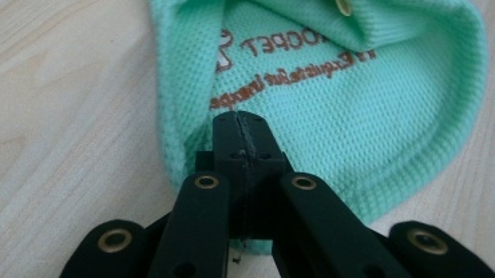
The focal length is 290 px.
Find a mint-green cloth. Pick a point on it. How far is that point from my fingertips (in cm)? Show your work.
Where the fingertips would meet: at (236, 136), depth ≈ 11.4 cm
Mint-green cloth: at (361, 82), depth ≈ 10.9 cm
Forward = object depth − fingertip depth = 10.9 − 11.4 = -0.5 cm
Right of the fingertips ≈ 4.7 cm
Down from the fingertips ≈ -2.1 cm
Straight-line distance = √(forward² + right² + down²) = √((-0.5)² + 4.7² + (-2.1)²) = 5.2 cm
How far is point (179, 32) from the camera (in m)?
0.108
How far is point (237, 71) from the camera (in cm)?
10.7
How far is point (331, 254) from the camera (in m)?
0.050
